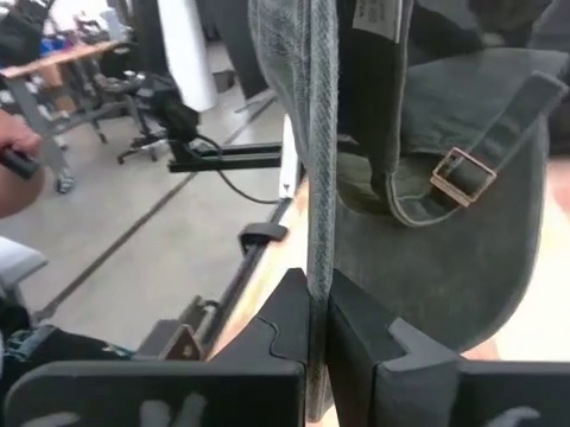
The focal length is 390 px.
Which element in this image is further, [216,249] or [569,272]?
[216,249]

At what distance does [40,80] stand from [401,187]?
4123 mm

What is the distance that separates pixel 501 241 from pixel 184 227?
2.285 meters

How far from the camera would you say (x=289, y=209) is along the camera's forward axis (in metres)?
0.542

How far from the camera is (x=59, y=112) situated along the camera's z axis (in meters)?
3.711

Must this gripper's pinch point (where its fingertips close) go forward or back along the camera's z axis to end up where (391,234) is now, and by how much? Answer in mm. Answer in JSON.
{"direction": "forward", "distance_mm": 44}

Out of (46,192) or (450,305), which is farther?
(46,192)

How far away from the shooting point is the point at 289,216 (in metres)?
0.525

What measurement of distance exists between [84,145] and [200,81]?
1.509 metres

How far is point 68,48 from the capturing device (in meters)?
3.376

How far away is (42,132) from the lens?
3.077m

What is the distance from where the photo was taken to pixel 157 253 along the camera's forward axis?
2.121m

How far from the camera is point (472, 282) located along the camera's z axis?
0.154 metres

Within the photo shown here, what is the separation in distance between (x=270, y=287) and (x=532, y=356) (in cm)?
23.3

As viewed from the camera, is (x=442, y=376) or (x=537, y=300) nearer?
(x=442, y=376)

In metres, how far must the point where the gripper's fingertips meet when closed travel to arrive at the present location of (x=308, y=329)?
0.038

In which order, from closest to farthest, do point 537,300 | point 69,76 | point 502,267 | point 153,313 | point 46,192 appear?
point 502,267
point 537,300
point 153,313
point 46,192
point 69,76

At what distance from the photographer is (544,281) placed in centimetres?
34.5

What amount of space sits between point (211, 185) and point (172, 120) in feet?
7.078

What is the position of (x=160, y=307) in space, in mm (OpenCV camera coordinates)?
(-555, 422, 1709)

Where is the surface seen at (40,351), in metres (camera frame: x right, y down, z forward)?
(-0.451, 0.256, 0.696)

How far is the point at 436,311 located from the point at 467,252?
0.027 meters

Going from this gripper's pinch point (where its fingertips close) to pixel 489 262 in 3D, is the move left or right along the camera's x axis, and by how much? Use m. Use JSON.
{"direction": "right", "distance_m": 0.073}

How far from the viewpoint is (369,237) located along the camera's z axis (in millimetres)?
152

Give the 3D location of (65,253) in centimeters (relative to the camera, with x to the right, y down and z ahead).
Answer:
(-133.2, 24.2, 230.5)

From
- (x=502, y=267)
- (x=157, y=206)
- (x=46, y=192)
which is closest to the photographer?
(x=502, y=267)

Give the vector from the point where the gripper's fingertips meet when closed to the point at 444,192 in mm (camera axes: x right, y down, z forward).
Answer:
(53, -27, 39)
